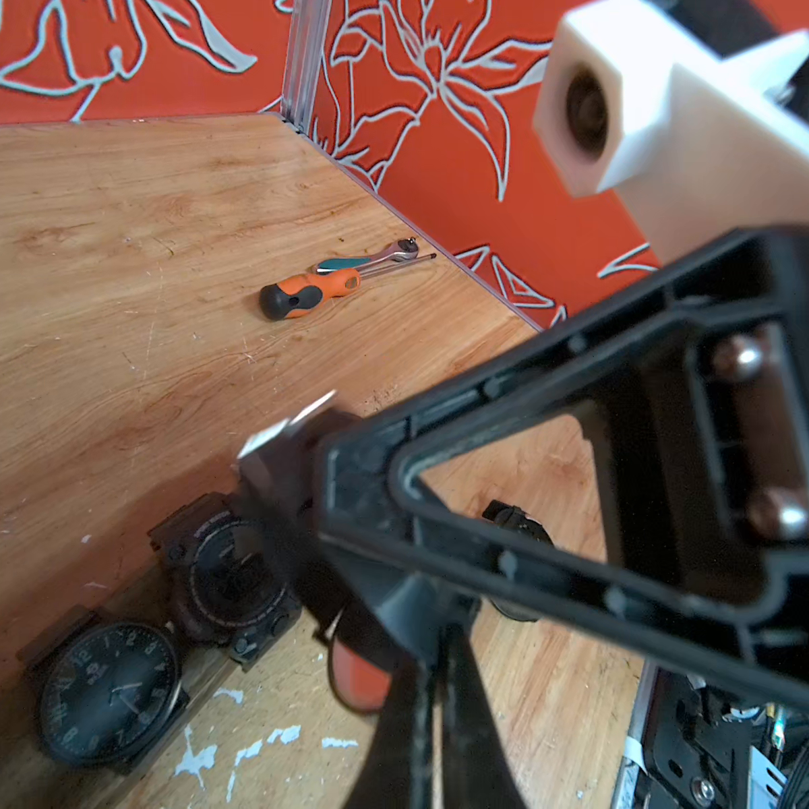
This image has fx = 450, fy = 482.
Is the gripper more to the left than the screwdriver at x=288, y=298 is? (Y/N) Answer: N
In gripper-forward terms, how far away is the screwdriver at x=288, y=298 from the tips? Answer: 20.8 centimetres
